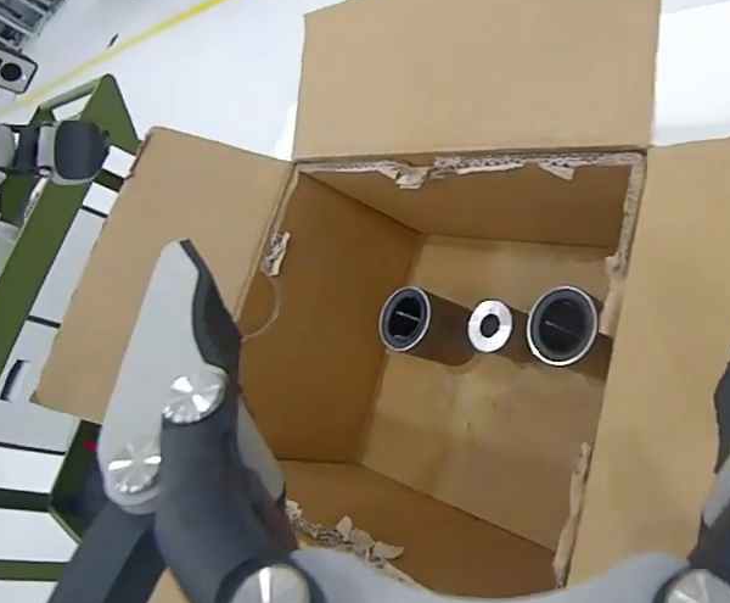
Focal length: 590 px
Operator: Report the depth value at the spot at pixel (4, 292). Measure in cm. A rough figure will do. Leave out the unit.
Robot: 87
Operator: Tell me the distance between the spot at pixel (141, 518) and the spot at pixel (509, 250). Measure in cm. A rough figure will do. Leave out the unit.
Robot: 43
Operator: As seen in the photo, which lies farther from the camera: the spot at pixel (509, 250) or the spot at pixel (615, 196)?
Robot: spot at pixel (509, 250)
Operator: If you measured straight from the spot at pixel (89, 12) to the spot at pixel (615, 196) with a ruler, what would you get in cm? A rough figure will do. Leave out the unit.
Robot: 517
